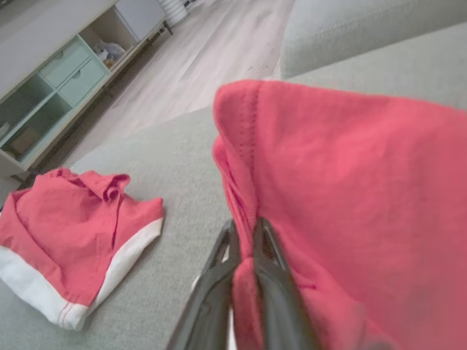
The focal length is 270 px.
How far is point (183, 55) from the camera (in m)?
2.004
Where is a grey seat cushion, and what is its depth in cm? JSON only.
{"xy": [350, 17], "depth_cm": 40.2}
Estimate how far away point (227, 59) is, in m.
1.513
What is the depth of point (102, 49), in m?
2.240
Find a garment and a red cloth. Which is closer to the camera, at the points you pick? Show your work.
Garment: pixel (72, 230), depth ≈ 24.4 cm
Red cloth: pixel (426, 204), depth ≈ 10.1 cm
Comparison: 10.1 < 24.4
Closer to the camera: red cloth
